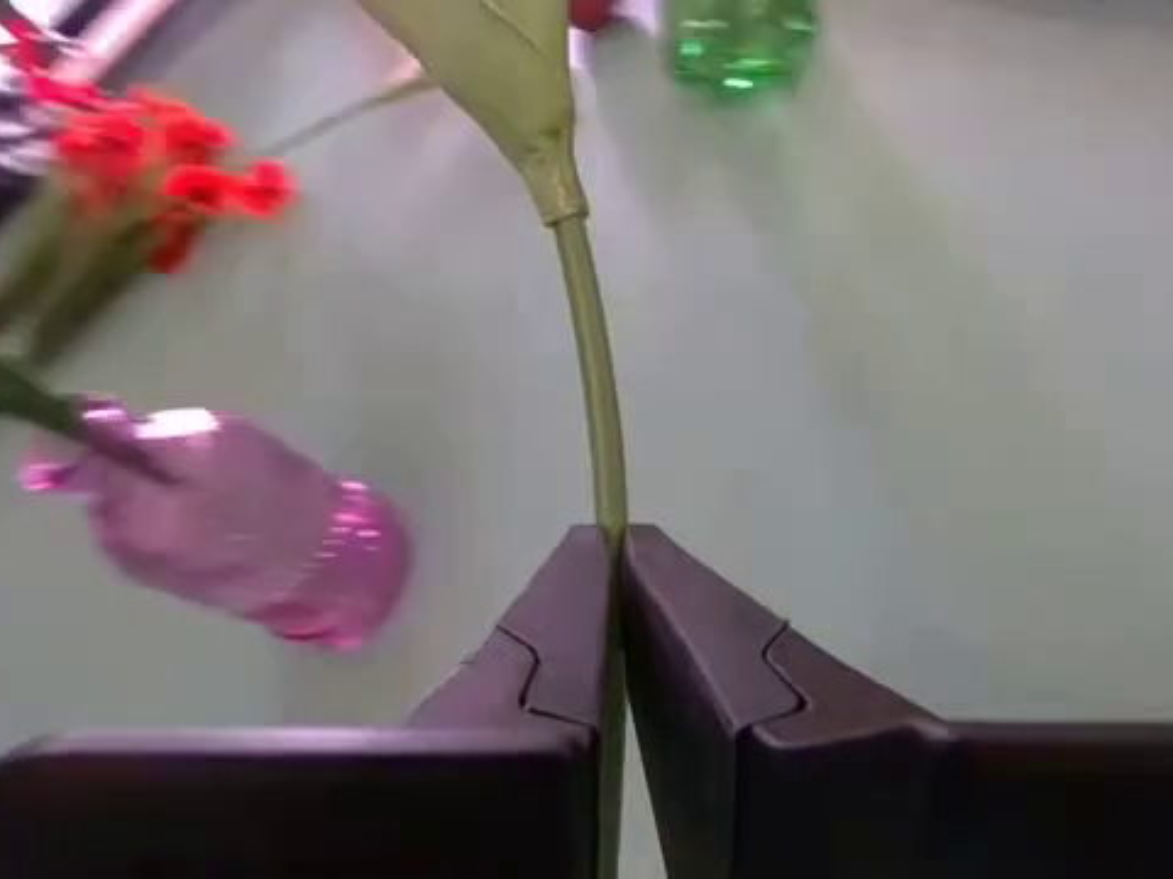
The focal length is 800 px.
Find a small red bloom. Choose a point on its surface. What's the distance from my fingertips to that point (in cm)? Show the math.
Where the fingertips would meet: pixel (629, 567), depth ~ 10.9 cm
Small red bloom: pixel (267, 186), depth ~ 44.8 cm
Forward = object depth - fingertip depth = 44.8 - 10.9 = 33.9 cm
Right of the fingertips ~ -17.2 cm
Down from the fingertips ~ -15.8 cm
Total distance = sqrt(forward**2 + right**2 + down**2) = sqrt(33.9**2 + (-17.2)**2 + (-15.8)**2) = 41.2 cm
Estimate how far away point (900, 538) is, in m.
0.24
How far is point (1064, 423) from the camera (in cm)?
23.6
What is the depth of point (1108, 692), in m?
0.20
